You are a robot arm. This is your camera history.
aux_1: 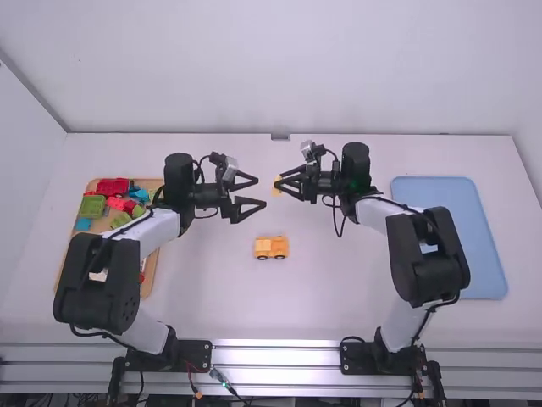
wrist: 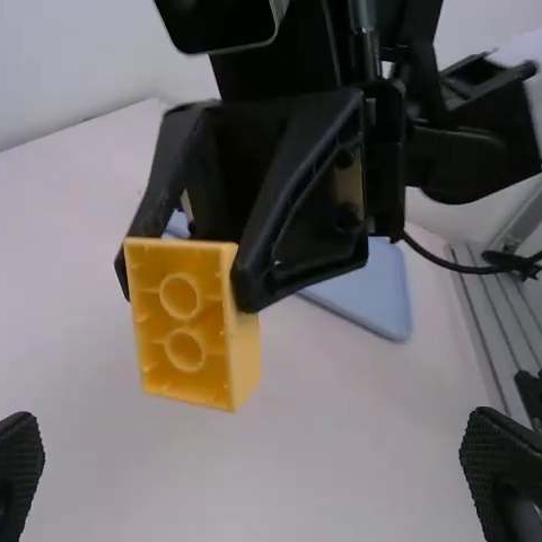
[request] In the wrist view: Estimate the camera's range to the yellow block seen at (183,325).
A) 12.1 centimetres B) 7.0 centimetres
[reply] A) 12.1 centimetres
